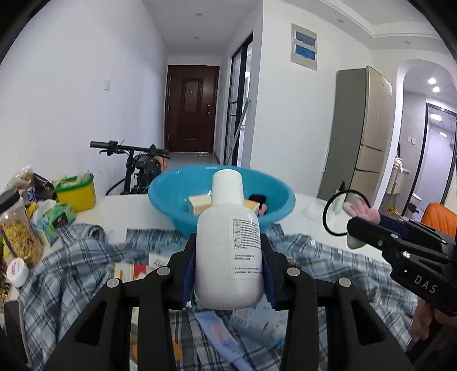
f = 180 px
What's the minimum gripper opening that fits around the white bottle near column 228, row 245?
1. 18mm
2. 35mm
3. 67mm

2.

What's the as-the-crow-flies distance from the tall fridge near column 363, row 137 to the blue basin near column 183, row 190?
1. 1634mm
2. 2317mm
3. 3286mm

1.

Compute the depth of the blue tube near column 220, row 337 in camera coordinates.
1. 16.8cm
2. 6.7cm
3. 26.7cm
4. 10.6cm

1.

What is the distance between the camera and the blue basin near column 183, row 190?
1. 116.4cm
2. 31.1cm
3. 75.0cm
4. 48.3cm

4.

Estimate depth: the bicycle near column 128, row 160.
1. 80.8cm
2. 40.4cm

1.

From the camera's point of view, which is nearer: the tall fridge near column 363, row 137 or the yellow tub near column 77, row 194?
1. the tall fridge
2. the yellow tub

2.

